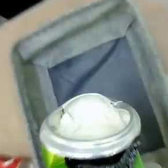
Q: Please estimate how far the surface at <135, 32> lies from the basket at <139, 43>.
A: approx. 0.021 m
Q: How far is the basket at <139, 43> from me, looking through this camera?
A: approx. 0.350 m
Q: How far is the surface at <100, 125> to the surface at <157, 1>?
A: approx. 0.334 m
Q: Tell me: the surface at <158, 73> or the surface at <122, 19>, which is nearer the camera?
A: the surface at <158, 73>
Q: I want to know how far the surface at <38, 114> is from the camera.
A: approx. 0.369 m
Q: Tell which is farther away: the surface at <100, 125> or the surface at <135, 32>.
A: the surface at <135, 32>
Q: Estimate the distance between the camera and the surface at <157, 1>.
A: approx. 0.360 m
